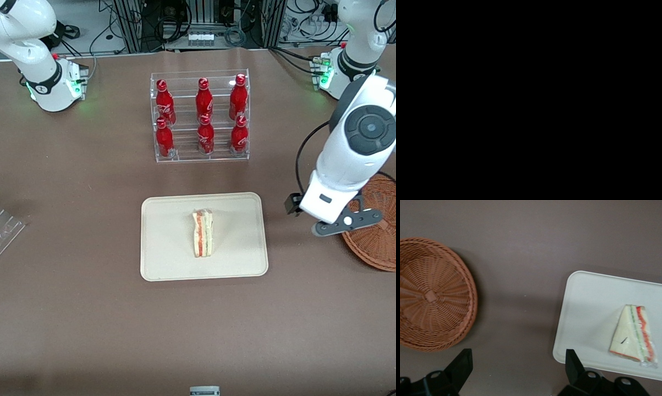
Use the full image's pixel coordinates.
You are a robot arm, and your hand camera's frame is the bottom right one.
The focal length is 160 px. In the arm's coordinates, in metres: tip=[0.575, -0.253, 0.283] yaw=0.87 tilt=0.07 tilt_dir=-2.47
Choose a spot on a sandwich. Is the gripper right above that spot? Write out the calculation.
Sandwich: pixel (631, 334)
Spot straight below the gripper: (534, 303)
Error right in the picture ≈ 0.232 m
Error up in the picture ≈ -0.063 m
Picture right, in the arm's axes = (cos(yaw), sin(yaw)) = (cos(0.87), sin(0.87)) = (0.645, 0.764)
Picture up, in the arm's axes = (-sin(yaw), cos(yaw)) = (-0.764, 0.645)
Move = error right × picture right + error up × picture up = 0.232 × (0.645, 0.764) + (-0.063) × (-0.764, 0.645) = (0.198, 0.137) m
Goal = tip + move = (0.575, -0.253) + (0.198, 0.137) = (0.773, -0.116) m
Distance to move = √(0.198² + 0.137²) = 0.241 m
Lined up (within 0.02 m)? 0.241 ≥ 0.02, so no
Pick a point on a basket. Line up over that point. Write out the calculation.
Basket: pixel (433, 294)
Spot straight below the gripper: (534, 303)
Error right in the picture ≈ -0.279 m
Error up in the picture ≈ 0.029 m
Picture right, in the arm's axes = (cos(yaw), sin(yaw)) = (cos(0.87), sin(0.87)) = (0.645, 0.764)
Picture up, in the arm's axes = (-sin(yaw), cos(yaw)) = (-0.764, 0.645)
Move = error right × picture right + error up × picture up = -0.279 × (0.645, 0.764) + 0.029 × (-0.764, 0.645) = (-0.202, -0.194) m
Goal = tip + move = (0.575, -0.253) + (-0.202, -0.194) = (0.373, -0.447) m
Distance to move = √((-0.202)² + (-0.194)²) = 0.280 m
Lined up before moving (within 0.02 m)? 0.280 ≥ 0.02, so no
